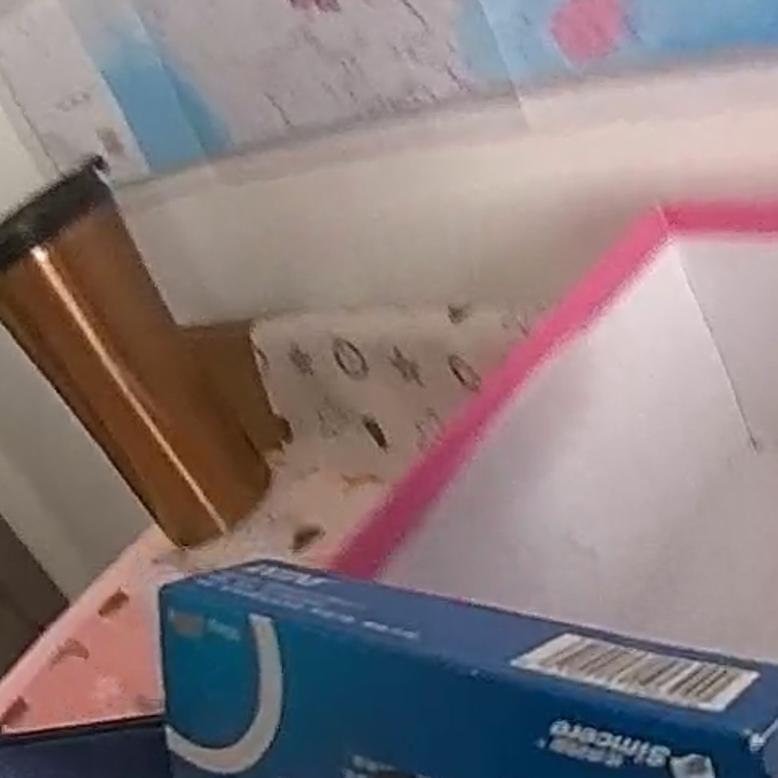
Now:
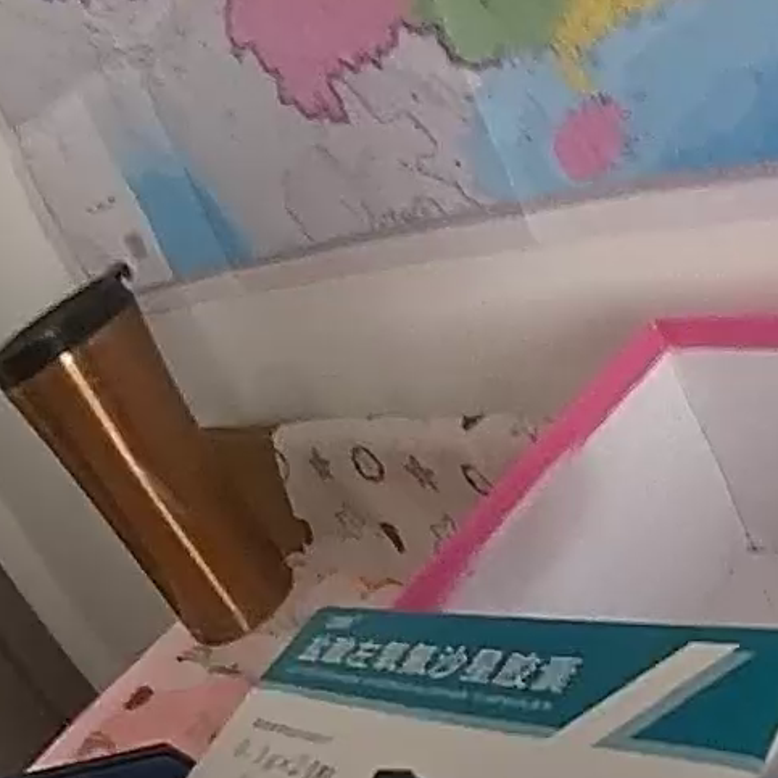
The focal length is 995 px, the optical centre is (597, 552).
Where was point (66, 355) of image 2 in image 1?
[39, 250]
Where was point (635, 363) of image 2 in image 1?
[636, 252]
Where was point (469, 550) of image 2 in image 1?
[457, 451]
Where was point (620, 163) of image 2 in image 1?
[623, 46]
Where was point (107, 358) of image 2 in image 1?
[81, 255]
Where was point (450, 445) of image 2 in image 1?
[436, 337]
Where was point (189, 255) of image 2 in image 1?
[166, 148]
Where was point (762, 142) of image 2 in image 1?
[774, 27]
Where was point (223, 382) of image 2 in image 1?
[200, 275]
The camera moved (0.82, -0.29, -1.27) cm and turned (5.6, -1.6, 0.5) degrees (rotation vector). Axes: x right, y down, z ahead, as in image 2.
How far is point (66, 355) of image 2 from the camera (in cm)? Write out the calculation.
Same point in image 1: (39, 250)
Lens distortion: too large to triangulate
Depth by eye ≈ 40.9 cm
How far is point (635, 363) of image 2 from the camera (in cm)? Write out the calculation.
Same point in image 1: (636, 252)
Lens distortion: too large to triangulate
Depth by eye ≈ 32.1 cm
